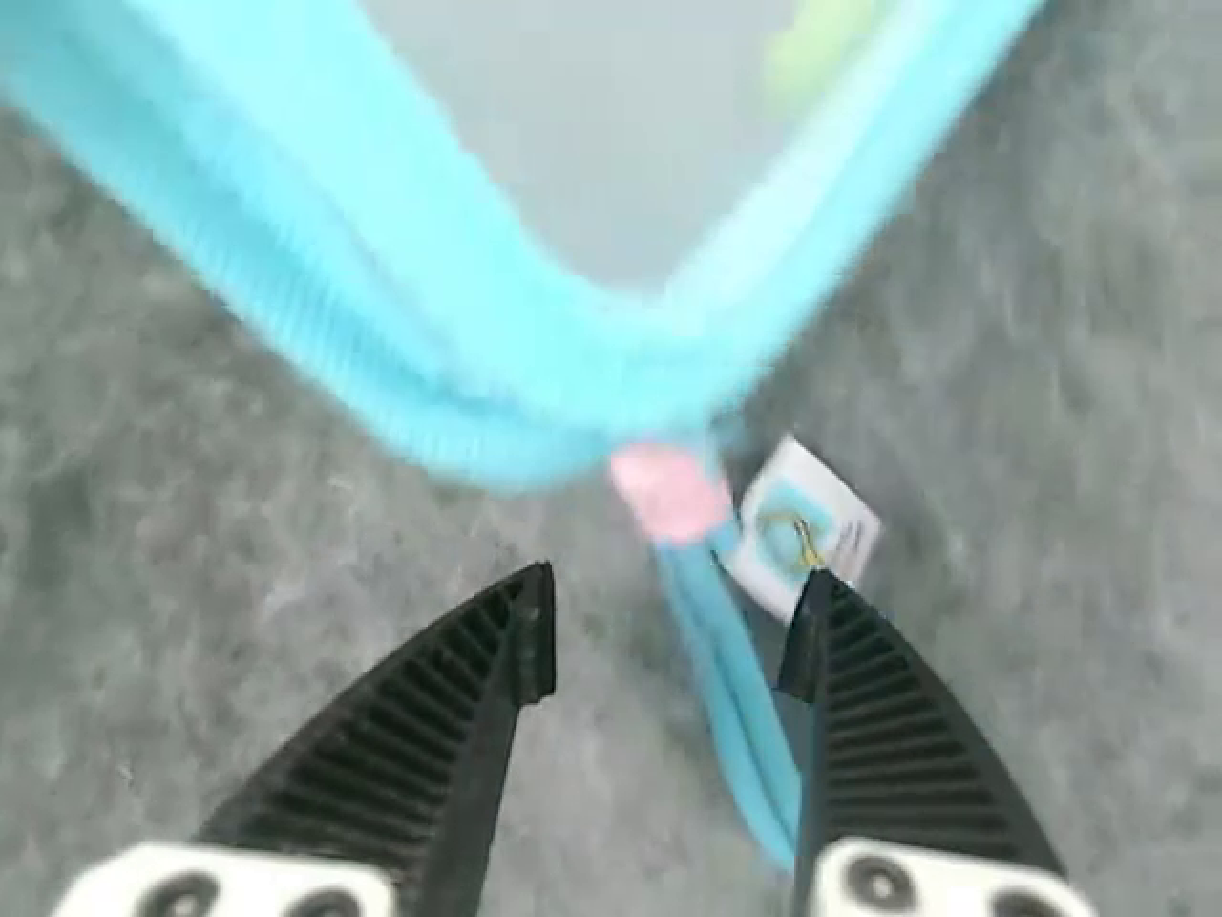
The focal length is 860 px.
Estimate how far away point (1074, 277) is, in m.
0.17
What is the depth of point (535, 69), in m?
0.15
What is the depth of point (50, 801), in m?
0.16
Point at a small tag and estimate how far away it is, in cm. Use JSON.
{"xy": [804, 520], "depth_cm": 16.3}
